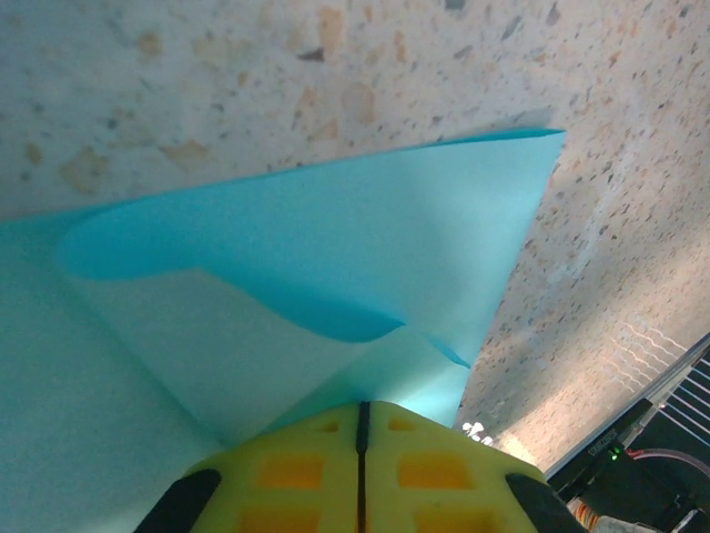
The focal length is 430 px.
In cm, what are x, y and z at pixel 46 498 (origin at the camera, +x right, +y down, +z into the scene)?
(-4.0, 3.0, 5.6)

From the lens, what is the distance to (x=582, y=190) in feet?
0.33

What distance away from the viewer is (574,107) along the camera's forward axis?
79 millimetres

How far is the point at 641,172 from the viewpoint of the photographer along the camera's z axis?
0.378 ft

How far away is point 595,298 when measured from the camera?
15.2 centimetres

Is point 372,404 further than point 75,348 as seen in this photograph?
Yes

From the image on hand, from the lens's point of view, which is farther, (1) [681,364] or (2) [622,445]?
(1) [681,364]

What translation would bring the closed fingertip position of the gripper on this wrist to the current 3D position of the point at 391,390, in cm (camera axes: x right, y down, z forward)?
(0.7, -0.7, 0.2)

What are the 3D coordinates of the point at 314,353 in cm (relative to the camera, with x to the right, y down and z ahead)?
(-0.7, 1.5, 7.2)

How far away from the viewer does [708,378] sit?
23.23 inches

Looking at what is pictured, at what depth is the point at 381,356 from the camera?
0.08 meters

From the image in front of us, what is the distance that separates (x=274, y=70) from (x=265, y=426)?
0.06 meters

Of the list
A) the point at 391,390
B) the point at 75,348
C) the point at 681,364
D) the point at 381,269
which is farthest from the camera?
the point at 681,364

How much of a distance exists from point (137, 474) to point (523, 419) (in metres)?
0.17

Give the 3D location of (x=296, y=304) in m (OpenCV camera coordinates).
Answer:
(-0.008, 0.006, 0.063)

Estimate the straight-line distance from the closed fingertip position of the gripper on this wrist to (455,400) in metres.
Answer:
0.04

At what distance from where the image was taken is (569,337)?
15.9 centimetres

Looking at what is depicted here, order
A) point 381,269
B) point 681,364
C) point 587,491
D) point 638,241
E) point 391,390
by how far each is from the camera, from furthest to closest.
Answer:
point 681,364 → point 587,491 → point 638,241 → point 391,390 → point 381,269

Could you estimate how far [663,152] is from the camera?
117 mm

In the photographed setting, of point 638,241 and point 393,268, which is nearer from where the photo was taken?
point 393,268

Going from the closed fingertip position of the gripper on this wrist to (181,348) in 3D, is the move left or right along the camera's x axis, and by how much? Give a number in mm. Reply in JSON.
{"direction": "left", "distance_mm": 24}

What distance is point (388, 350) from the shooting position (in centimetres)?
8.5

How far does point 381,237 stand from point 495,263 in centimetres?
3.6

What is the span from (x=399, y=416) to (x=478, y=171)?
0.05 m

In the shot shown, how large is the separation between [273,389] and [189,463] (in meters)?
0.02

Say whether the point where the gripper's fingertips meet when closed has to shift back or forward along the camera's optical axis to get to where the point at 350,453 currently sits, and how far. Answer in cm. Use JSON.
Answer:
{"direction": "back", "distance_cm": 2.5}

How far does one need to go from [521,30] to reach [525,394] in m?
0.14
